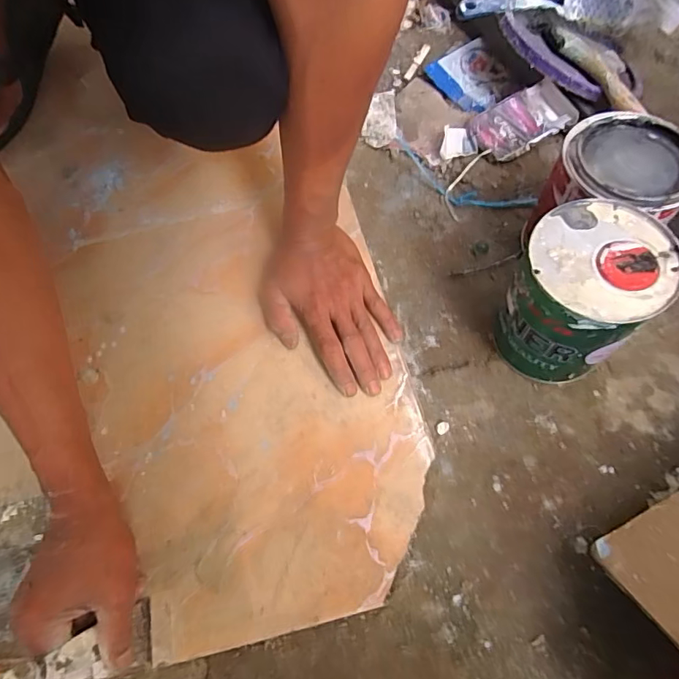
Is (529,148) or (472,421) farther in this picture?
(529,148)

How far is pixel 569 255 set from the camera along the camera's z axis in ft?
1.183

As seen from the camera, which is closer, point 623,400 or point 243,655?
point 243,655

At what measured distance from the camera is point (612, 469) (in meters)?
0.449

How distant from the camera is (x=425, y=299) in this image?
50.5cm

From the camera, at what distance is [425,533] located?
16.65 inches

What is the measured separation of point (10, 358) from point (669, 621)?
455 mm

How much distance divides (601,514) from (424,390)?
17.5cm

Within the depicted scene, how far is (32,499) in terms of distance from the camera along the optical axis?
0.429 m

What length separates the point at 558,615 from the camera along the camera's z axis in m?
0.410

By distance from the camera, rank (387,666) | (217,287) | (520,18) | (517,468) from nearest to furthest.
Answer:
(387,666) → (517,468) → (217,287) → (520,18)

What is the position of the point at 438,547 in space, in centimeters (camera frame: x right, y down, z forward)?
(8.0, 16.9, 42.1)

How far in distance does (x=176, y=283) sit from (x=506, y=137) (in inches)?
15.63

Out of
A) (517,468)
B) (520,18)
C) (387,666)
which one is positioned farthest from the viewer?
(520,18)

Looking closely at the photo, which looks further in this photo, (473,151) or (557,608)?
(473,151)

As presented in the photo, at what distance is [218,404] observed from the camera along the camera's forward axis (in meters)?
0.456

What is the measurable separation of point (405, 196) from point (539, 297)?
0.797 ft

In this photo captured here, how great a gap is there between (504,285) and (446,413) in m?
0.150

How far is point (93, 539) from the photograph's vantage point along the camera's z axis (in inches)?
13.52

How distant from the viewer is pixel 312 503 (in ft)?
1.402

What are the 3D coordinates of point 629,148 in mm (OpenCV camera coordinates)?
(238, -159, 410)

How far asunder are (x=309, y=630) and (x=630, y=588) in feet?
0.764

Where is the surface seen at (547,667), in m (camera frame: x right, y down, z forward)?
(0.156, 0.247, 0.399)
